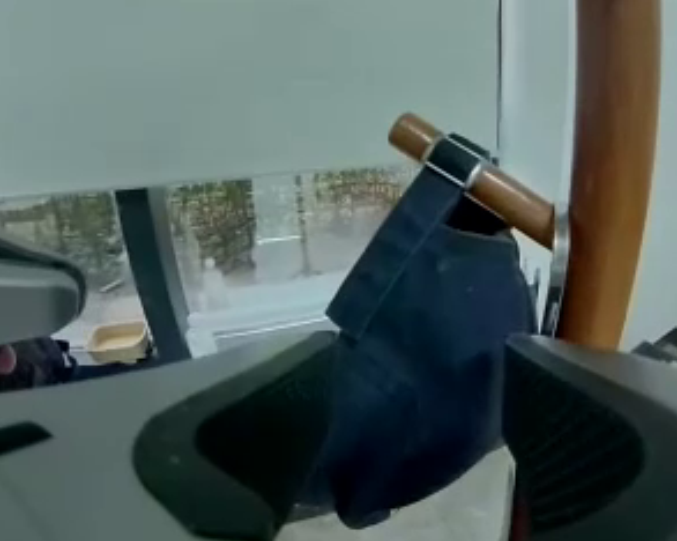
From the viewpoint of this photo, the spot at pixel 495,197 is 0.118 m away.
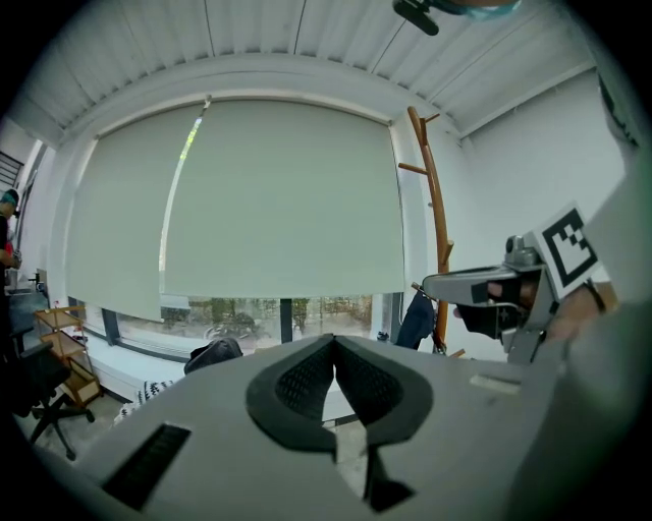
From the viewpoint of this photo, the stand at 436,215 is 0.390 m away.
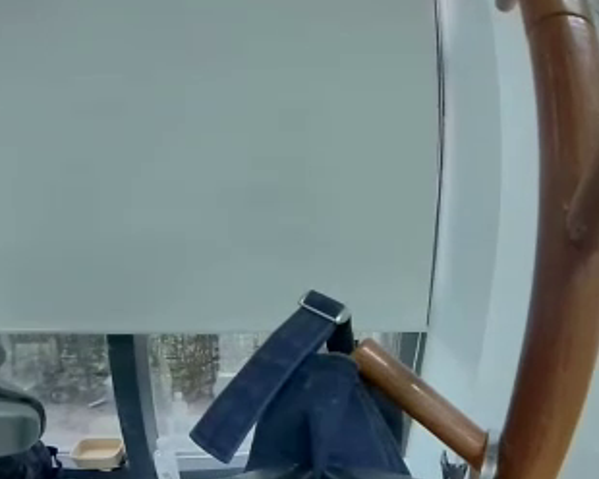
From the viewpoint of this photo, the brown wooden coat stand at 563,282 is 0.087 m away.
